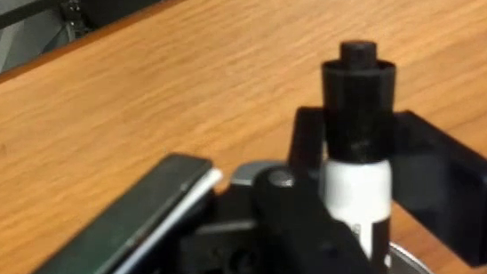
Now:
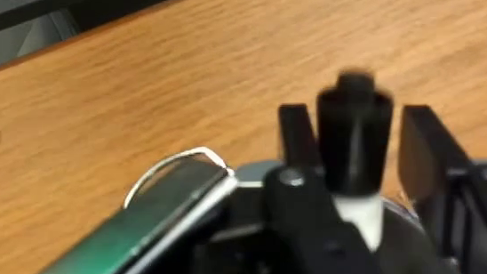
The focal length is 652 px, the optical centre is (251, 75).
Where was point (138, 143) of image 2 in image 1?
[138, 151]
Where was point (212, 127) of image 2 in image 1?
[210, 132]
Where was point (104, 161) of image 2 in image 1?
[107, 169]
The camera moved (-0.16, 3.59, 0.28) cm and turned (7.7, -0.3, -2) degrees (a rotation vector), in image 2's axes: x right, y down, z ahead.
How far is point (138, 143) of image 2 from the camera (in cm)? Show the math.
Same point in image 1: (138, 151)
Lens distortion: small
With the camera's turn undone = (138, 151) rotated by (-7.7, 0.3, 2) degrees = (135, 238)
Parallax in y = 238 − 143 = 95 px
Pixels from centre = 238 − 75 = 163 px
Depth = (focal length × move down − pixels from centre × move ahead) / parallax = (652 × 3.59 − 163 × 0.28) / 95 = (2340.68 − 45.64) / 95 = 2295.04 / 95 = 24.2 cm
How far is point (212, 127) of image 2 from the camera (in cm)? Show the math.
Same point in image 1: (210, 132)
Lens distortion: small
With the camera's turn undone = (210, 132) rotated by (-7.7, 0.3, 2) degrees = (209, 220)
Parallax in y = 220 − 127 = 93 px
Pixels from centre = 220 − 75 = 145 px
Depth = (focal length × move down − pixels from centre × move ahead) / parallax = (652 × 3.59 − 145 × 0.28) / 93 = (2340.68 − 40.6) / 93 = 2300.08 / 93 = 24.7 cm
